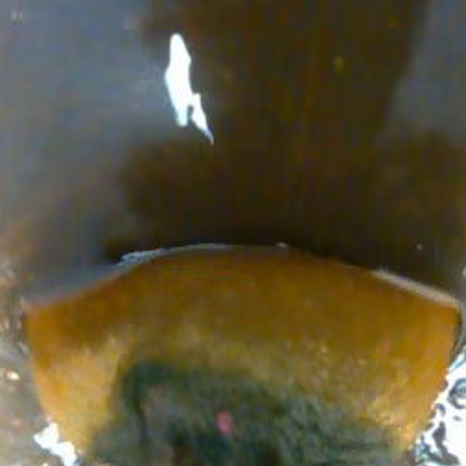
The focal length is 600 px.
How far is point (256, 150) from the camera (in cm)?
7.6
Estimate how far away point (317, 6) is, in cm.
6.7
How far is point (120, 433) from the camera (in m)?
0.081
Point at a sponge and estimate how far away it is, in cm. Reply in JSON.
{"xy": [240, 354], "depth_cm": 7.5}
